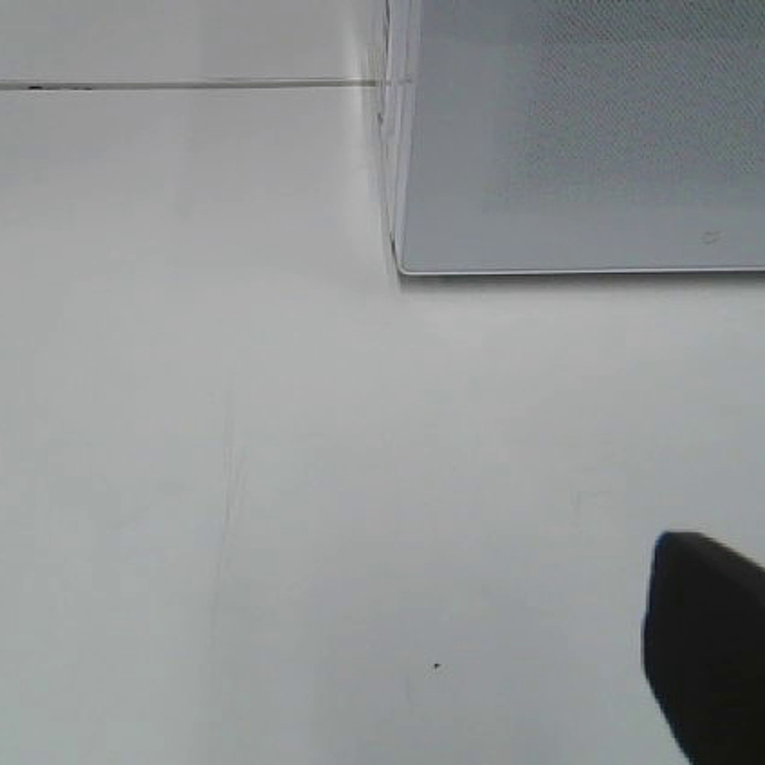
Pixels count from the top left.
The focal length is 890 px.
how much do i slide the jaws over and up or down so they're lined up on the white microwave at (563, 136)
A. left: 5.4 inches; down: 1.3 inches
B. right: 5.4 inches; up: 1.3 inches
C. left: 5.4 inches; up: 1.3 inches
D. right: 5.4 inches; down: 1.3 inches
B.

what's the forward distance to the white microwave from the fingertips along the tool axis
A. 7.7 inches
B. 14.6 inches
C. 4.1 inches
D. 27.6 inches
B.

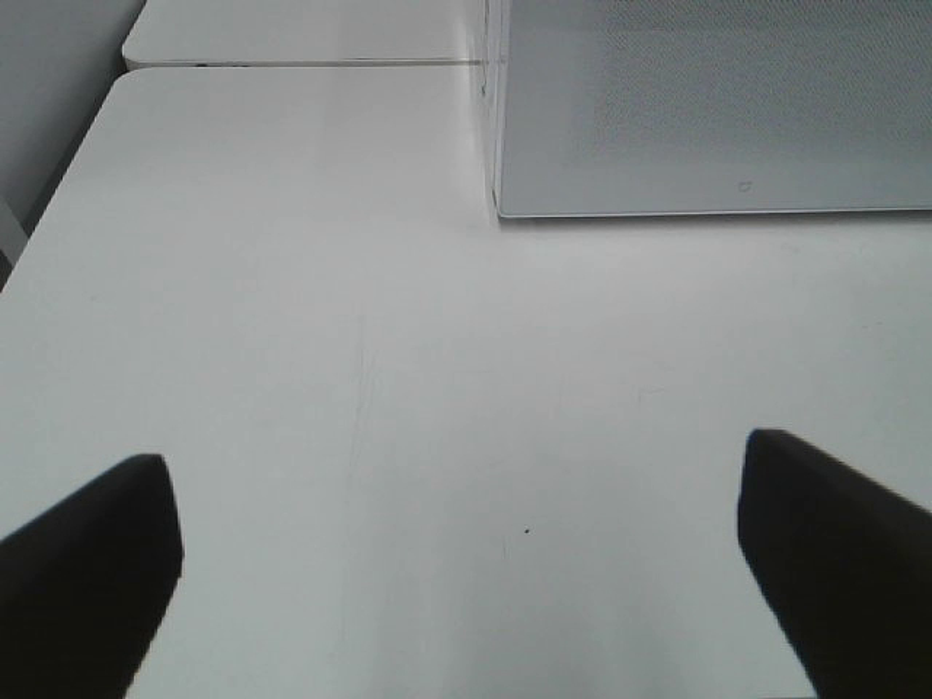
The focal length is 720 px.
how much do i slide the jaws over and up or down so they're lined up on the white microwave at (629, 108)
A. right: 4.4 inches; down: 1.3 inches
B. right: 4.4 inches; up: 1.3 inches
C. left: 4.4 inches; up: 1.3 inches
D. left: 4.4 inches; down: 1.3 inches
B.

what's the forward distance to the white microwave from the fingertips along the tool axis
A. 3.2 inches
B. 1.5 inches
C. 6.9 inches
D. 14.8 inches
D.

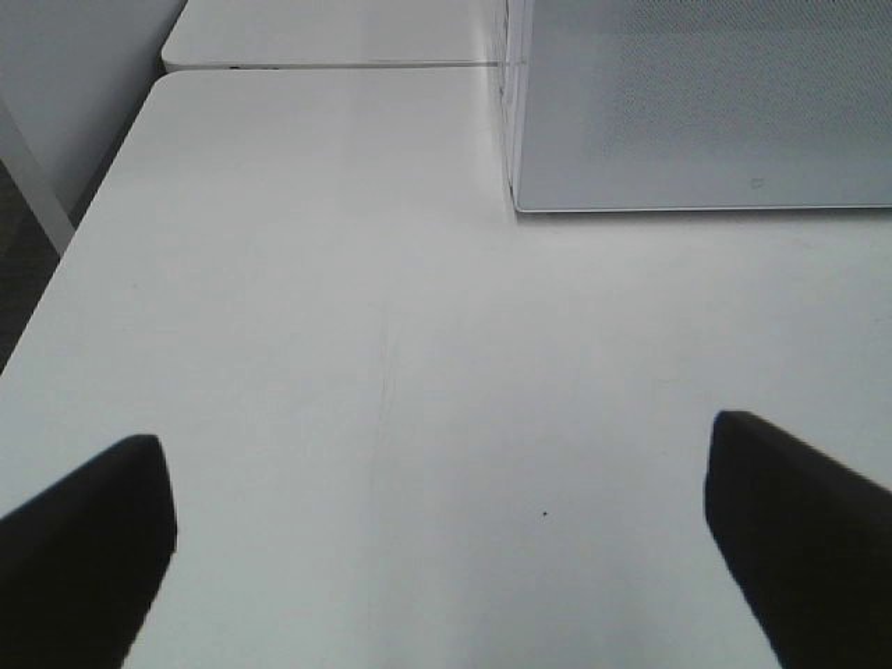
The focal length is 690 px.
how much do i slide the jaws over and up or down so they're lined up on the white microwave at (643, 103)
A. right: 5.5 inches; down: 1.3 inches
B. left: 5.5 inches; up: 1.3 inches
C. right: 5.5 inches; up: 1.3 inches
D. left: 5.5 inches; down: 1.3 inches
C.

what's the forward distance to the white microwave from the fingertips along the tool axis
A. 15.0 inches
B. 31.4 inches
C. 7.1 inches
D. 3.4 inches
A.

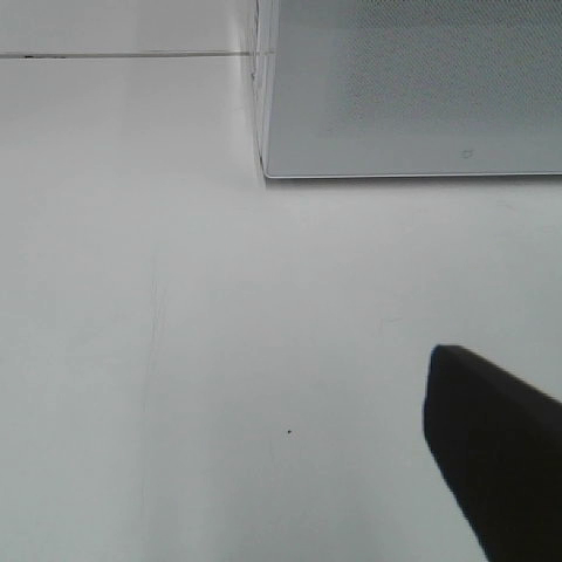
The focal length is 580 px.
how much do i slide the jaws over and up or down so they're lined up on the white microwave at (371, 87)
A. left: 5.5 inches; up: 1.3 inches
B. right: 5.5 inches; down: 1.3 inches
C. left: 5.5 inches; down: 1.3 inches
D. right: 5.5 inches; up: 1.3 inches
D.

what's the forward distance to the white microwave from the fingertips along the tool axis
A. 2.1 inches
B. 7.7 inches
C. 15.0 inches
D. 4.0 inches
C.

